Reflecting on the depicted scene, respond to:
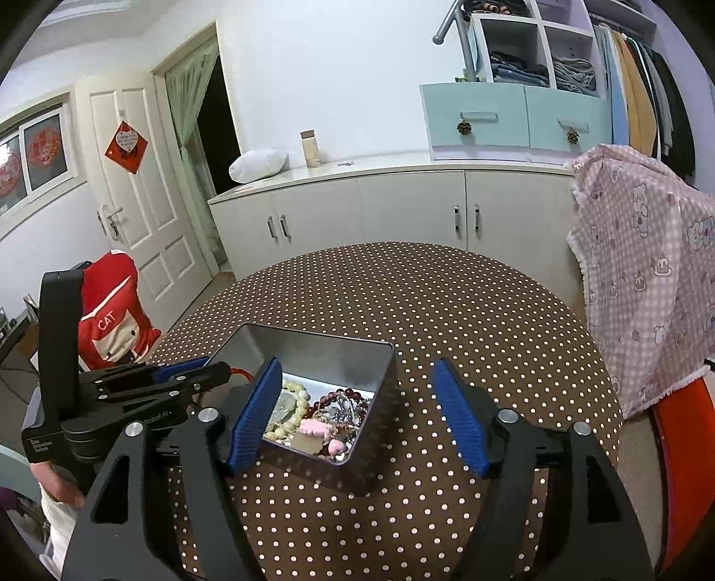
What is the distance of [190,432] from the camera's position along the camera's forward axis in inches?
2.41

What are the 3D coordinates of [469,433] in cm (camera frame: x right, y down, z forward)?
(3.4, 4.3, 7.1)

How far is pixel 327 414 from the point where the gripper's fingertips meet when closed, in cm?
11.2

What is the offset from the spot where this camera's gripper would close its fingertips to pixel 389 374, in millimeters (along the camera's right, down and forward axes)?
(20, 16, 41)

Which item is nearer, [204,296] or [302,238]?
[302,238]

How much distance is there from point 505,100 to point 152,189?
2.148 metres

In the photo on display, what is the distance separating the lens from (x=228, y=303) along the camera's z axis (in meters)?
0.403

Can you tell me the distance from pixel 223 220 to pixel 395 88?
1036 millimetres

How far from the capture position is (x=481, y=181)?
2.552 ft

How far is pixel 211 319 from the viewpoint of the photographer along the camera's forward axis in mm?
374

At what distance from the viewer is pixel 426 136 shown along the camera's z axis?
1.131m

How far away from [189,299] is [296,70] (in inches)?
70.84

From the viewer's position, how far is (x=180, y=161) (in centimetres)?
174.1

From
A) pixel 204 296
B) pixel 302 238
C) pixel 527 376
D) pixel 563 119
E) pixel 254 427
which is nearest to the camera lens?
pixel 254 427

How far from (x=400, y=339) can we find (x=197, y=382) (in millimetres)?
196

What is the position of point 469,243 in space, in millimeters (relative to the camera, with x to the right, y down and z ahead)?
(397, -170, 910)

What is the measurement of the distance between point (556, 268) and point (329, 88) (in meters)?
1.316

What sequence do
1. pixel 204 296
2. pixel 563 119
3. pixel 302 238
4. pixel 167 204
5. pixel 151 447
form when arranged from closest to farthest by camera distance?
pixel 151 447 < pixel 563 119 < pixel 302 238 < pixel 167 204 < pixel 204 296

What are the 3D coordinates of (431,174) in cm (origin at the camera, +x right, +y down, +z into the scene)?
(24.4, -38.3, 82.1)

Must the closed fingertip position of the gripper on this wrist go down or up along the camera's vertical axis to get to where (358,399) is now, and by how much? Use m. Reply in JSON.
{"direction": "down", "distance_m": 0.054}

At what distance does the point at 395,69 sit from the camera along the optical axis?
3.195 feet

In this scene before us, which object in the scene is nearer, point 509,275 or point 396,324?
point 396,324

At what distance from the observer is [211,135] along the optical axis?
1.820 metres

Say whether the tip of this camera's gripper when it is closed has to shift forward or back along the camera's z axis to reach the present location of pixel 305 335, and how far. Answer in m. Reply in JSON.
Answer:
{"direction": "forward", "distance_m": 0.082}

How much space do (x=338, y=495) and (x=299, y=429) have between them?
6.4cm

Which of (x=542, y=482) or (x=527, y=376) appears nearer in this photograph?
(x=542, y=482)

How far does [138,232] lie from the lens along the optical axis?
140.2 cm
